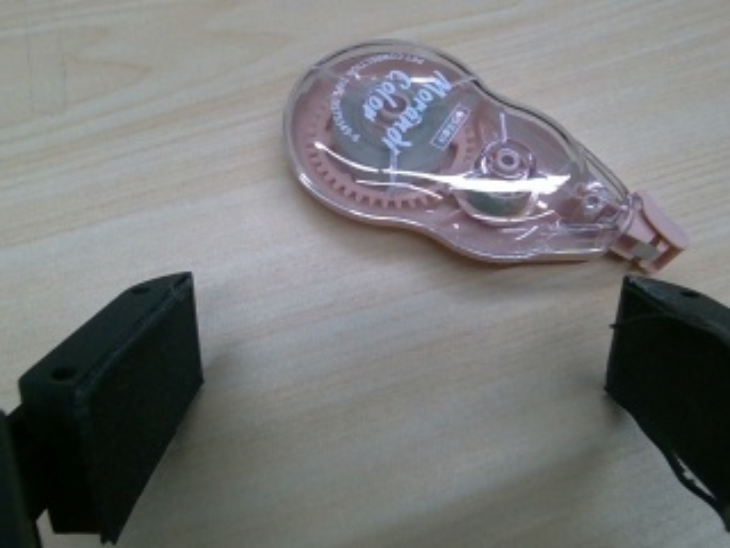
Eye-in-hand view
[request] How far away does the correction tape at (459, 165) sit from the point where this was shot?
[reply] It's roughly 4.4in from the lens.
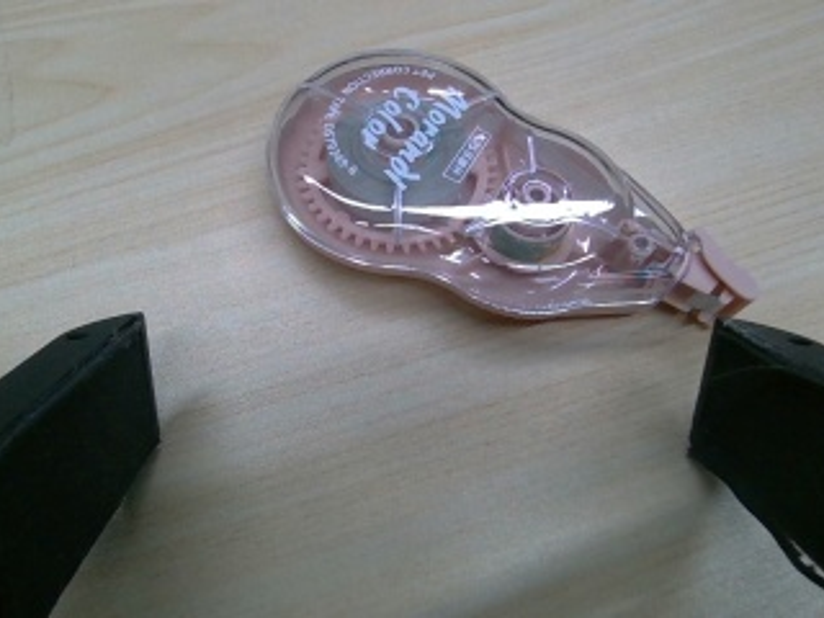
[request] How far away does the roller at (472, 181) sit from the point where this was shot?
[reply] It's roughly 4.1in from the lens.
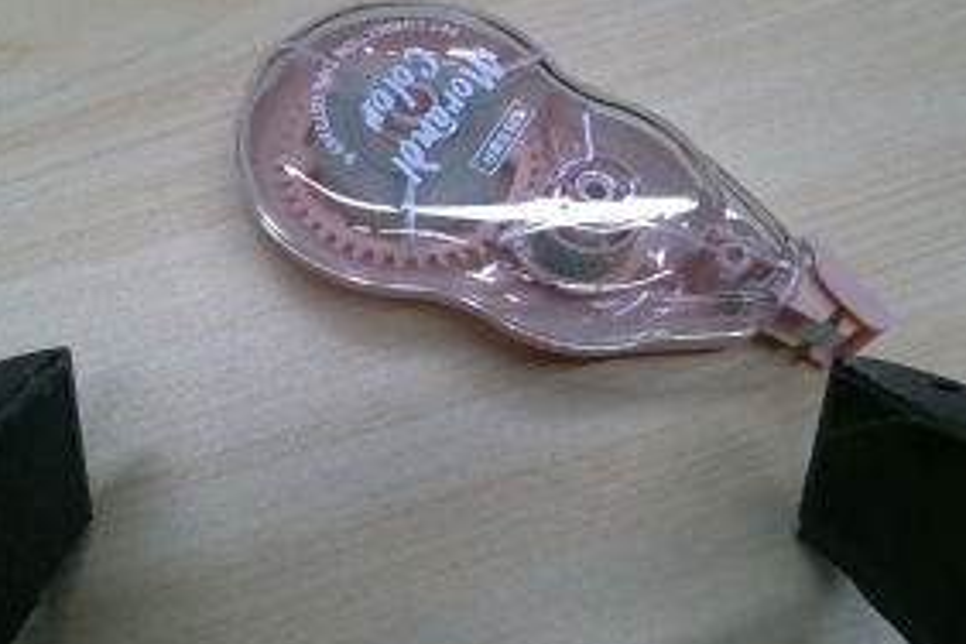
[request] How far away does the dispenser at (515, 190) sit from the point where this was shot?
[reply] It's roughly 4.1in from the lens.
